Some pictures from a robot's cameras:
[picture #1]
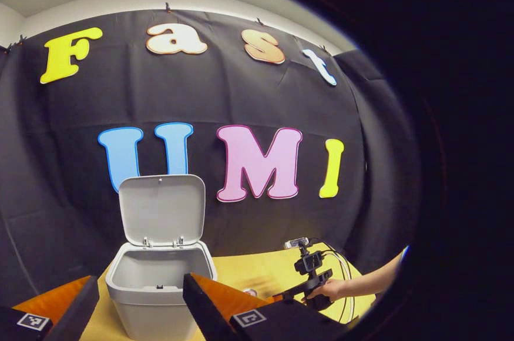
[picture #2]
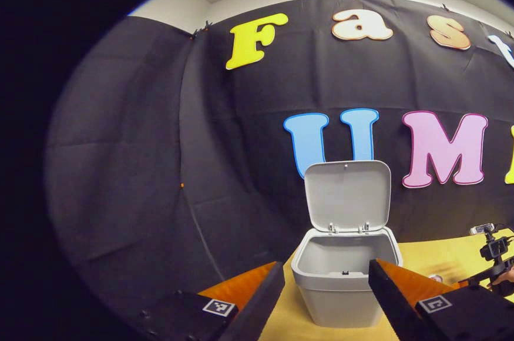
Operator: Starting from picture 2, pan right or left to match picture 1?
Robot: right
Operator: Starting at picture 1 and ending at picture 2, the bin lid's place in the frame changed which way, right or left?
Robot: right
